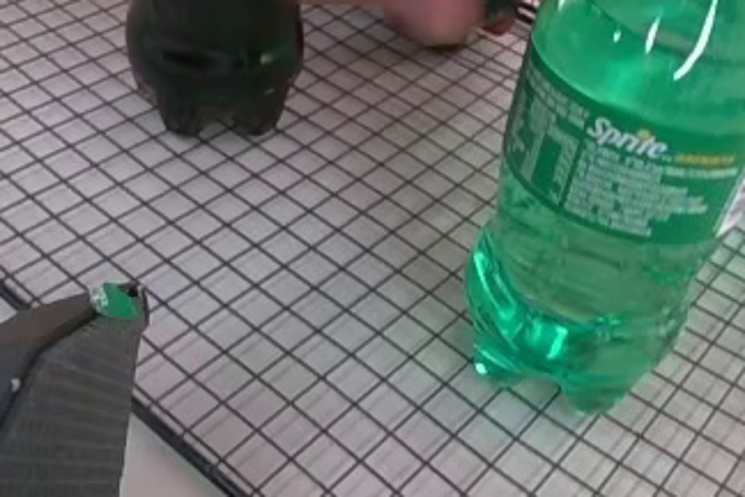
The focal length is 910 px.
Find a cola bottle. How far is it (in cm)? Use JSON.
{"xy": [212, 33], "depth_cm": 29.3}
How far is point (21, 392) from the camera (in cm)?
7.1
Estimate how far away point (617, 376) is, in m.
0.253
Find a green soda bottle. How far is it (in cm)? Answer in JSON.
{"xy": [663, 83], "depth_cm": 19.0}
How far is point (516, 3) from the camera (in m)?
0.393
